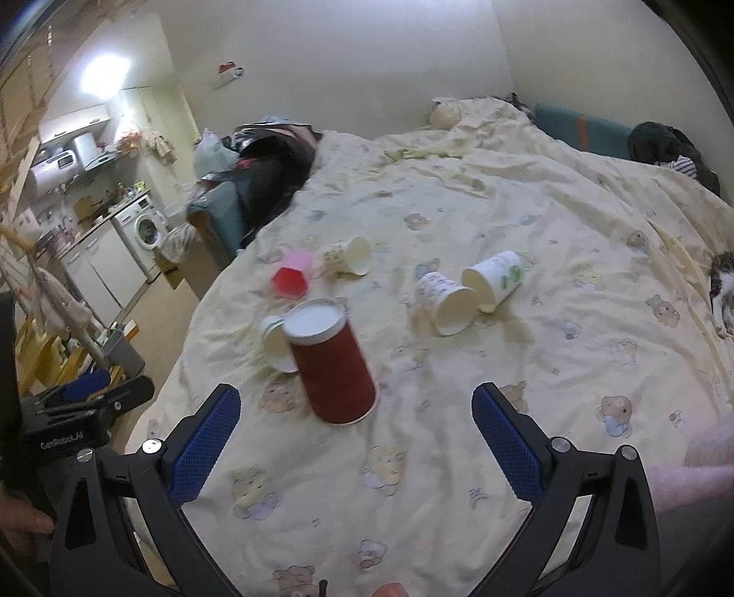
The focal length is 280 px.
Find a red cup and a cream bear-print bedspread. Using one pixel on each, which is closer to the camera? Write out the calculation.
Red cup: pixel (337, 382), depth ~ 27.1 cm
Cream bear-print bedspread: pixel (358, 510), depth ~ 21.3 cm
Compare the depths: 21.3 < 27.1
Closer to the camera: cream bear-print bedspread
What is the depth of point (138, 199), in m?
2.151
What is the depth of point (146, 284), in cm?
225.4
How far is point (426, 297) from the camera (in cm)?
36.4
